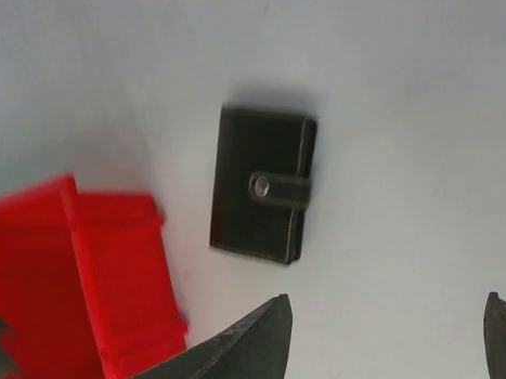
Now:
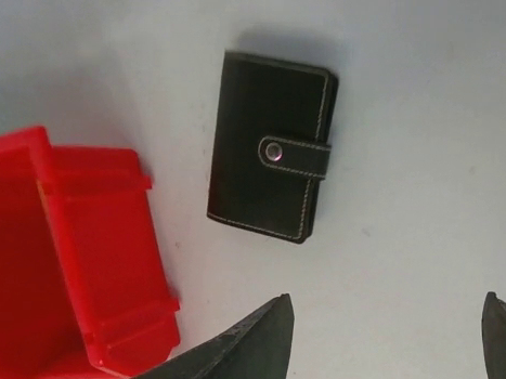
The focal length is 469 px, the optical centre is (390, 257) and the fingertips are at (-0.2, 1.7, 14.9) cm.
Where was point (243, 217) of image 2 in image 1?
[239, 244]
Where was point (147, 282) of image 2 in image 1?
[159, 306]
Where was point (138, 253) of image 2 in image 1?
[151, 282]
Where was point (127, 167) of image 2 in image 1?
[142, 208]
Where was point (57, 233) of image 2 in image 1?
[80, 263]
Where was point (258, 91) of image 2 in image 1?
[247, 137]
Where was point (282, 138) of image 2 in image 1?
[268, 173]
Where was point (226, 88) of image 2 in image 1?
[222, 136]
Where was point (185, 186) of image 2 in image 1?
[192, 225]
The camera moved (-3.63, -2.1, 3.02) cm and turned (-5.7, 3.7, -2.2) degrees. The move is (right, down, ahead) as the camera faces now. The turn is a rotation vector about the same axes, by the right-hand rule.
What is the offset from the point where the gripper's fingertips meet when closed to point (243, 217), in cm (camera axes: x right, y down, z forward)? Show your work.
In image 1: (239, 244)
Lens distortion: small
With the camera's turn undone = (239, 244) rotated by (5.7, -3.7, 2.2) degrees = (205, 190)
Shift in x = 205 - 243 = -38 px
Pixels from centre = 205 - 390 = -185 px
Depth = (focal length × move right - pixels from centre × move ahead) / shift = (469 × (-3.63) - (-185) × 3.02) / (-38) = (-1702.47 - (-558.7)) / (-38) = -1143.77 / (-38) = 30.1 cm
Right of the camera = (x - centre x) × depth / focal length = (243 - 390) × 30.1 / 469 = -9.4 cm
Down from the camera = (y - centre y) × depth / focal length = (217 - 257) × 30.1 / 469 = -2.6 cm
From the fingertips = (right, down, depth) - fingertips = (-9.4, -2.6, 30.1) - (-0.2, 1.7, 14.9) = (-9.2, -4.3, 15.2) cm
If I closed now, would that point be between the fingertips? no
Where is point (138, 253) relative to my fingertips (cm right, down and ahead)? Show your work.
In image 1: (151, 282)
Lens distortion: small
With the camera's turn undone = (151, 282) rotated by (5.7, -3.7, 2.2) degrees = (111, 225)
Shift in y = 225 - 253 = -28 px
Pixels from centre = 225 - 257 = -32 px
Depth = (focal length × move down - pixels from centre × move ahead) / shift = (469 × (-2.1) - (-32) × 3.02) / (-28) = (-984.9 - (-96.64)) / (-28) = -888.26 / (-28) = 31.7 cm
Right of the camera ≈ -17.2 cm
Down from the camera ≈ -0.3 cm
From the fingertips = (right, down, depth) - fingertips = (-17.2, -0.3, 31.7) - (-0.2, 1.7, 14.9) = (-17.0, -2.0, 16.8) cm
If I closed now, would that point be between the fingertips? no
